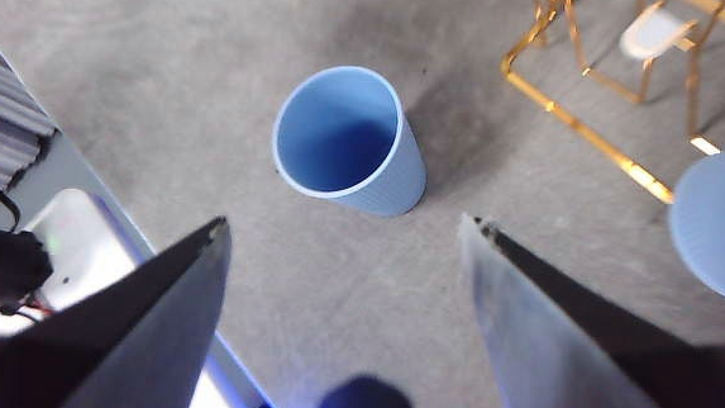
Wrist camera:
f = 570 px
1. Taking the rack near (x=657, y=33) as the reference point, is the upright cup to the right or to the left in the picture?
[a] right [b] left
[b]
2. So if the arm pushes the gripper 20 centimetres forward, do the fingertips end up past the upright cup or not?
[a] No [b] Yes
[a]
3. Against the rack near (x=657, y=33), is the upright cup nearer to or farther from the camera? Choose closer or farther.
[a] closer [b] farther
[b]
